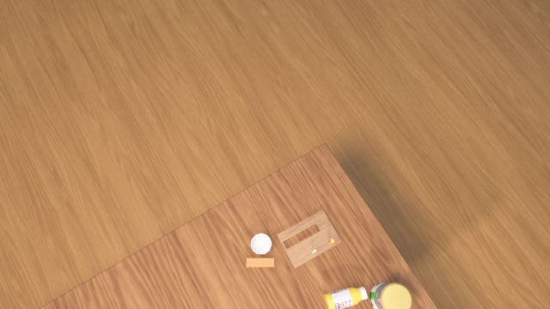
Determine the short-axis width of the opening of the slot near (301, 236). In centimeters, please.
2.2 cm
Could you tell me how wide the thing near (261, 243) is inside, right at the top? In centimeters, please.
4.9 cm
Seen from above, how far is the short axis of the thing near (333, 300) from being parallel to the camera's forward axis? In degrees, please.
14°
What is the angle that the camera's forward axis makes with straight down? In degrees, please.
18°
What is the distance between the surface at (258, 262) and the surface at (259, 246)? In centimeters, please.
4.3 cm
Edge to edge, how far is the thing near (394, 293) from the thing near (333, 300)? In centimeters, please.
1.2 cm
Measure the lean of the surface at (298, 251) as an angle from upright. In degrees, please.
90°
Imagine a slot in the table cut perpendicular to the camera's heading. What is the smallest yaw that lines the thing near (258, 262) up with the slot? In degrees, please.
0°
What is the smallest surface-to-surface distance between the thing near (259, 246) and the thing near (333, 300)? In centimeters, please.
17.6 cm
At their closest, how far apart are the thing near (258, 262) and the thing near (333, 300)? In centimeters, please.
14.2 cm
